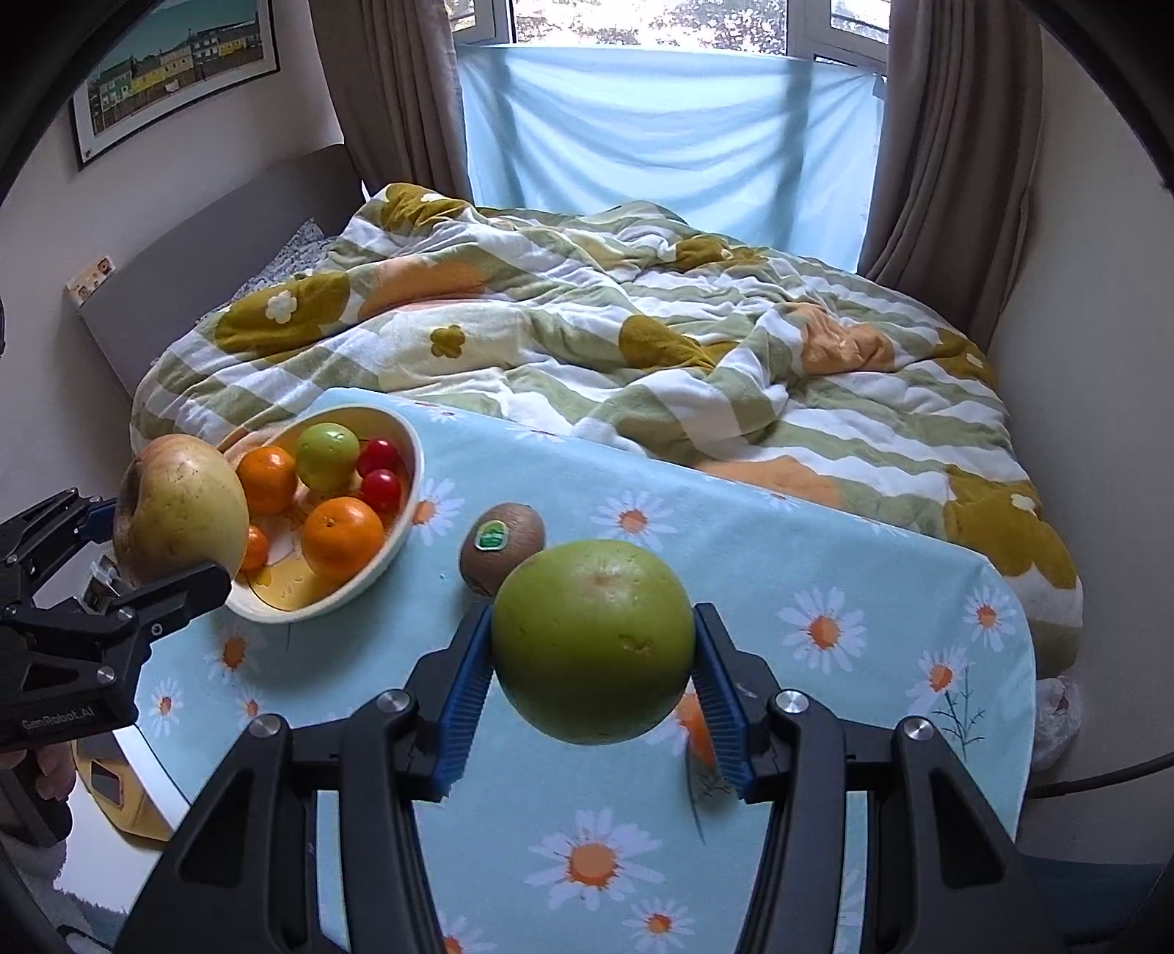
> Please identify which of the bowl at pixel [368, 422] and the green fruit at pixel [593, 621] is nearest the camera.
the green fruit
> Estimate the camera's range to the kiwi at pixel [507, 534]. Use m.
0.261 meters
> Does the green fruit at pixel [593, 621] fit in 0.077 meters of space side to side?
yes
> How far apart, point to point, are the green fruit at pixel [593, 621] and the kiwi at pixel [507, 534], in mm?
177 millimeters
